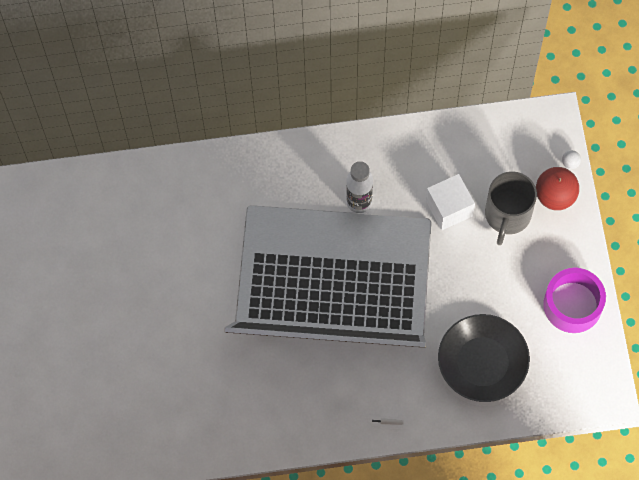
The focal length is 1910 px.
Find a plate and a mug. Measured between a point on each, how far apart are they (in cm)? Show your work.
Plate: at (483, 358), depth ≈ 304.1 cm
Mug: at (510, 203), depth ≈ 313.3 cm
Gap across the image ≈ 25.4 cm
Depth gap = 313.3 - 304.1 = 9.2 cm
Total distance = √(gap across the image² + depth gap²) = √(25.4² + 9.2²) = 27.0 cm
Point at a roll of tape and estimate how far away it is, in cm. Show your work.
Pixel: (580, 279)
Edge pixels: (561, 330), (586, 270)
Span in pixels = √((586 - 561)² + (330 - 270)²) = 65 px
True span ≈ 10.3 cm
Distance from the camera = focal length · true span / span in pixels = 1910 · 10.3 / 65 = 302.7 cm
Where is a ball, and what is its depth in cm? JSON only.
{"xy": [571, 159], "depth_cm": 313.0}
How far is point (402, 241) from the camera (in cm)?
310.3
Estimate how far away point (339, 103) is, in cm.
366.7
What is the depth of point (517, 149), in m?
3.170
